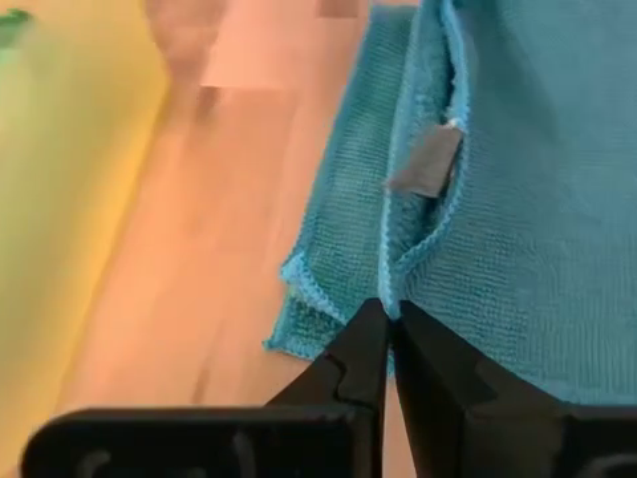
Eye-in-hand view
The spot at pixel (313, 376) is how far from the camera, in centimetres? Use a full sentence.
The estimated depth of the spot at pixel (313, 376) from the camera is 6.6 centimeters.
What depth would a depth sensor at the camera report for the spot at pixel (197, 166), in centimetres? Use a full sentence.
The photo places the spot at pixel (197, 166) at a depth of 17.4 centimeters.
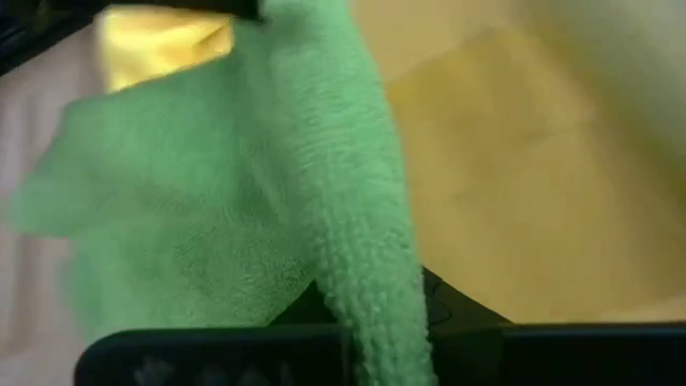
The spot at pixel (375, 221) is how far from the camera, in centimetres? Use a full sentence.
The estimated depth of the spot at pixel (375, 221) from the camera is 7.4 centimeters.
What depth would a depth sensor at the camera report for the spot at pixel (547, 167), in centimetres? Use a full sentence.
The photo places the spot at pixel (547, 167) at a depth of 18.1 centimeters.
